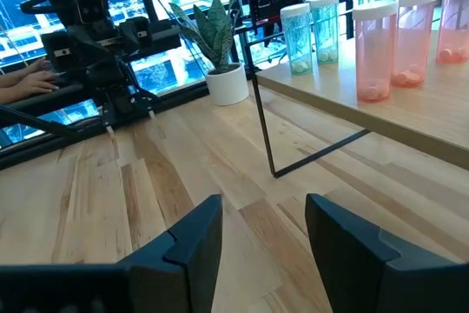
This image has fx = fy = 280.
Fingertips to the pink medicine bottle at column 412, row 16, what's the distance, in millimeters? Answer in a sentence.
Distance from the claw tips to the pink medicine bottle at column 412, row 16 is estimated at 170 mm.
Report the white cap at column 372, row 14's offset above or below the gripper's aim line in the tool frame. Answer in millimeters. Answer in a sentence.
In gripper coordinates, the vertical correction needed to align with the white cap at column 372, row 14 is 77 mm up.
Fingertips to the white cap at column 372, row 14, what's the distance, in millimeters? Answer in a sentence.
Distance from the claw tips to the white cap at column 372, row 14 is estimated at 141 mm.
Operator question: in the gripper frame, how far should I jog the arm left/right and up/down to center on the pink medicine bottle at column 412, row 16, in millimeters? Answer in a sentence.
The alignment correction needed for the pink medicine bottle at column 412, row 16 in the tool frame is 103 mm to the right and 78 mm up.
